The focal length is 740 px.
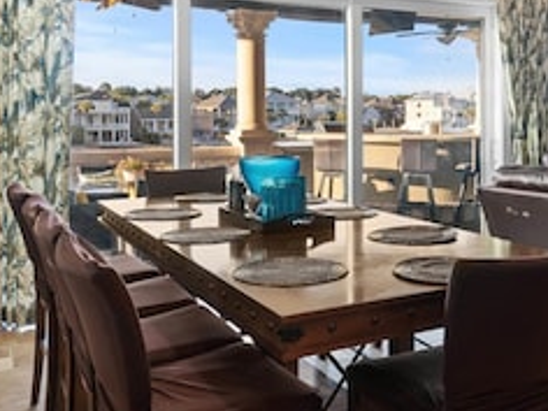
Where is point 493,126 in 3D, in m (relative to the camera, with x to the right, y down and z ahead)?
(1.90, -0.68, 6.13)

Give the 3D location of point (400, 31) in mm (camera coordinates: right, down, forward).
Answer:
(1025, -1404, 5711)

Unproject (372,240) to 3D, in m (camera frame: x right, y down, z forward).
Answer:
(0.36, 0.12, 2.62)

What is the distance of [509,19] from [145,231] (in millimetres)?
4219

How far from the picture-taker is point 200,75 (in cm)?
506

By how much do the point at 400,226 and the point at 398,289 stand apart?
946mm

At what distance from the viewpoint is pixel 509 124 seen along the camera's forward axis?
6001mm

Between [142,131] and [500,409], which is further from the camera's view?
[142,131]

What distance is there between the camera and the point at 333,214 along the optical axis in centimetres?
318

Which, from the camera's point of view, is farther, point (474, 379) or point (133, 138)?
point (133, 138)

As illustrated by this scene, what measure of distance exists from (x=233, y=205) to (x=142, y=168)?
196cm

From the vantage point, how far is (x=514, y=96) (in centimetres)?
596

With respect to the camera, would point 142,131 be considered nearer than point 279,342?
No

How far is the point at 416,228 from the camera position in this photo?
9.16 feet

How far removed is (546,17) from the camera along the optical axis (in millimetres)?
6043

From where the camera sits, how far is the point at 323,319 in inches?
70.7

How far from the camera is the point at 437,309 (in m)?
1.95

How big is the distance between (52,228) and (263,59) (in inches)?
132

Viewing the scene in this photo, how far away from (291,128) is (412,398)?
3691mm

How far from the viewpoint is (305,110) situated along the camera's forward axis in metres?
5.48

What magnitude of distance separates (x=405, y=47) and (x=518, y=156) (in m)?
1.36
